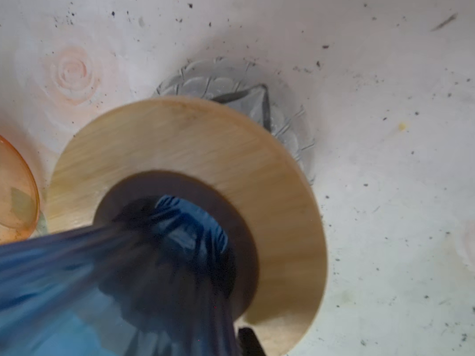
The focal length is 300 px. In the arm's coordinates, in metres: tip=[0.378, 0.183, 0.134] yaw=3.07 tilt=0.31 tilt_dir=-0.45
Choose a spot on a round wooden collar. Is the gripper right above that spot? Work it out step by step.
Round wooden collar: pixel (183, 147)
Spot straight below the gripper: (254, 190)
Error right in the picture: about -0.009 m
Error up in the picture: about 0.056 m
Picture right, in the arm's axes = (cos(yaw), sin(yaw)) = (cos(3.07), sin(3.07)) = (-0.997, 0.072)
Picture up, in the arm's axes = (-sin(yaw), cos(yaw)) = (-0.072, -0.997)
Move = error right * picture right + error up * picture up = -0.009 * (-0.997, 0.072) + 0.056 * (-0.072, -0.997) = (0.005, -0.056) m
New position = tip + move = (0.378, 0.183) + (0.005, -0.056) = (0.383, 0.127) m
Distance to move = sqrt(0.005^2 + (-0.056)^2) = 0.056 m
Lined up (within 0.02 m)? 0.056 >= 0.02, so no
